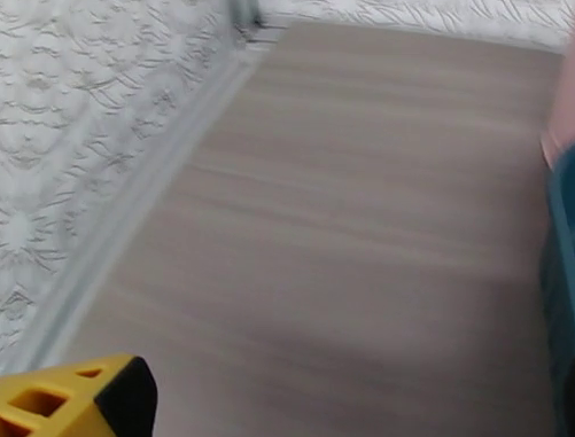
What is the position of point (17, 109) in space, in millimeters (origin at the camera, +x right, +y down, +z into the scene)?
(-174, -63, 262)

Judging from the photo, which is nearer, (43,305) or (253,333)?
(253,333)

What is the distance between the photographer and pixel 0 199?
0.263 metres

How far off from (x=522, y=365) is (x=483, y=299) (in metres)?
0.041

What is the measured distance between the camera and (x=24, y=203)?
28.3 centimetres

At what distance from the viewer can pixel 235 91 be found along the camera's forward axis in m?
0.376

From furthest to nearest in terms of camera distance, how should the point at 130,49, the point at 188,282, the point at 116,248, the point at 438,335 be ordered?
the point at 130,49
the point at 116,248
the point at 188,282
the point at 438,335

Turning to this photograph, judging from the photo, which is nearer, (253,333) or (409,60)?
(253,333)

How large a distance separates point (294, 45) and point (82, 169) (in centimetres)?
21.3

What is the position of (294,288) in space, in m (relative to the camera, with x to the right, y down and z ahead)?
(0.003, 0.036, 0.246)

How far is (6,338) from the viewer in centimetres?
27.5

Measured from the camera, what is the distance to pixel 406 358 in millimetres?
211

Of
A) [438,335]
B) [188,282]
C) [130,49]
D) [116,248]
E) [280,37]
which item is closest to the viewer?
[438,335]

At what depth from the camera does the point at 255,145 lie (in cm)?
32.5

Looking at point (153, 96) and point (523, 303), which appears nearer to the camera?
point (523, 303)

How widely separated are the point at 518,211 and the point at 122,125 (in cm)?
29.7

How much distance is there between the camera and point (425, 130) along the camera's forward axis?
315 mm

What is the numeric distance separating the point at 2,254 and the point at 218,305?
0.156 metres

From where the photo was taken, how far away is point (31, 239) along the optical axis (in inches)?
11.64

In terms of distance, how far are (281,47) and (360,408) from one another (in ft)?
1.045

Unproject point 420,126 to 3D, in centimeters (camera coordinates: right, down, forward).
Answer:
(9.1, -6.2, 31.7)

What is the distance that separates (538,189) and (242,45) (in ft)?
1.060

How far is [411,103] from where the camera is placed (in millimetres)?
335
